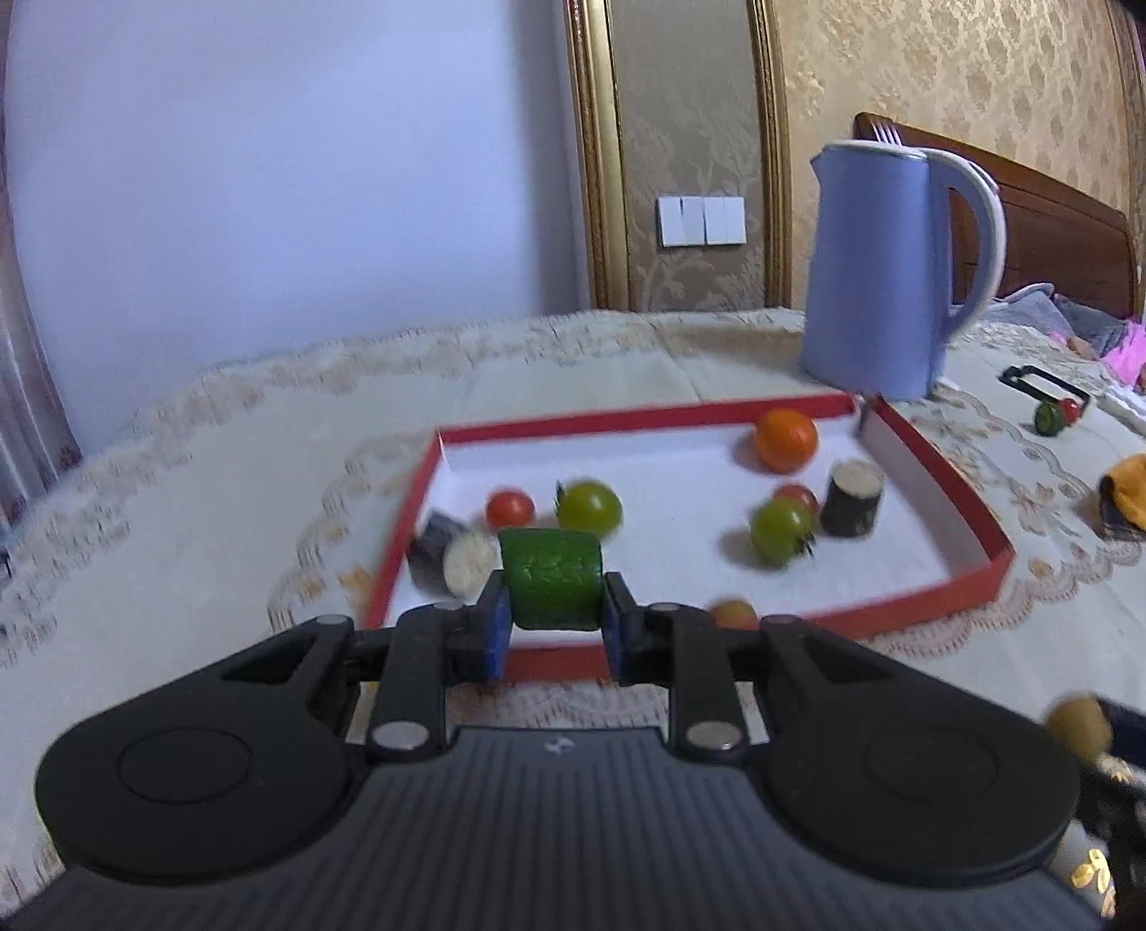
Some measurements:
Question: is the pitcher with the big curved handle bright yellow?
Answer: no, it's a pale blue-purple

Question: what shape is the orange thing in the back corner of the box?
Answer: round, like a ball

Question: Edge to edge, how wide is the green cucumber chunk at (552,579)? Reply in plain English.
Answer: In reality, the green cucumber chunk at (552,579) is 0.025 metres wide.

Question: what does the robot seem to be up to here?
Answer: picking up or placing veggie pieces

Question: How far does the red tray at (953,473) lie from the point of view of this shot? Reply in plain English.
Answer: The distance between the lens and the red tray at (953,473) is 0.258 metres.

